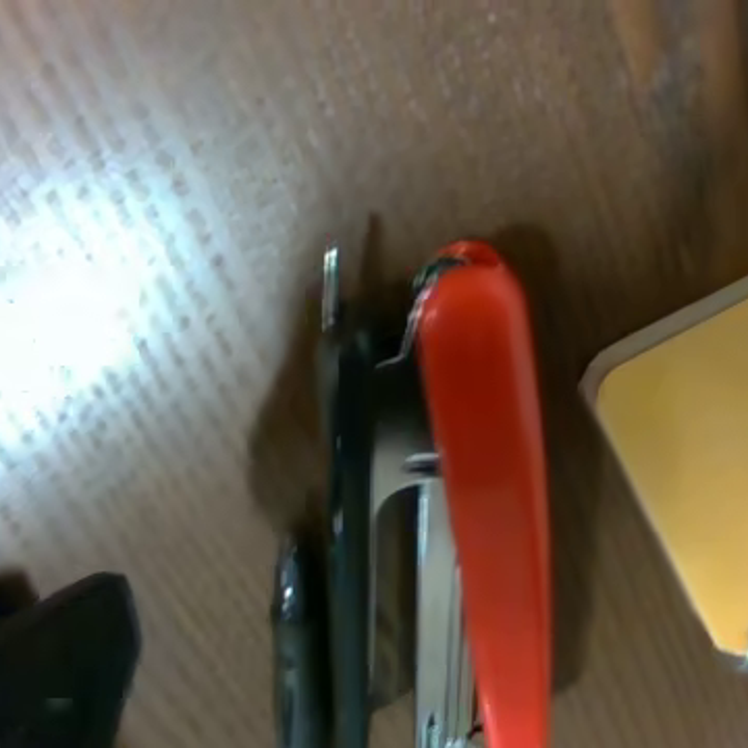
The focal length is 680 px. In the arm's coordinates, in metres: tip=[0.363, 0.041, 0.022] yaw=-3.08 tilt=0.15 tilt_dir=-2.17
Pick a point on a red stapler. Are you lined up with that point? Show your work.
Red stapler: pixel (481, 478)
Where the gripper would land: (429, 551)
Gap right in the image ≈ 0.007 m
Gap up in the image ≈ 0.015 m
Image right, in the arm's axes = (cos(yaw), sin(yaw)) = (cos(-3.08), sin(-3.08)) = (-0.998, -0.062)
Image up, in the arm's axes = (-sin(yaw), cos(yaw)) = (0.062, -0.998)
Move = gap right * image right + gap up * image up = 0.007 * (-0.998, -0.062) + 0.015 * (0.062, -0.998) = (-0.006, -0.015) m
New position = tip + move = (0.363, 0.041) + (-0.006, -0.015) = (0.357, 0.026) m
Distance to move = sqrt((-0.006)^2 + (-0.015)^2) = 0.016 m
Lined up (within 0.02 m)? 0.016 < 0.02, so yes
